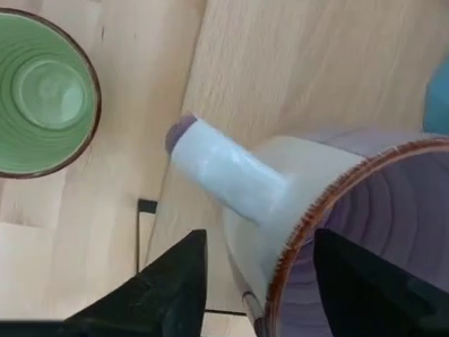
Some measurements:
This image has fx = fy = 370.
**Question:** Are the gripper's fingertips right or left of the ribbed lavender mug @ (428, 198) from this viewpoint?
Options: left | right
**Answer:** left

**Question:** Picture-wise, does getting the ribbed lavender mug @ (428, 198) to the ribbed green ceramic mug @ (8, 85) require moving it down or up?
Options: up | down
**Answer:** up

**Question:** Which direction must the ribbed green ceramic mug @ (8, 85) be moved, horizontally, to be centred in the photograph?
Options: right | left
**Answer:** right

